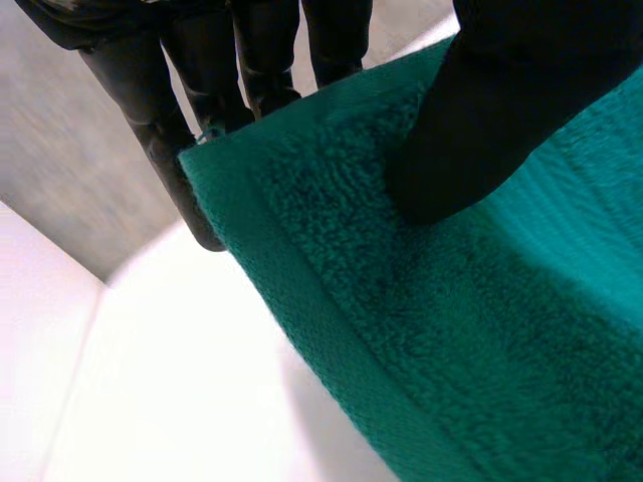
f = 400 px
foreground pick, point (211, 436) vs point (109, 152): point (211, 436)
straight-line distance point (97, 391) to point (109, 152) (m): 0.34
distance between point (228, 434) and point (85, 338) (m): 0.33
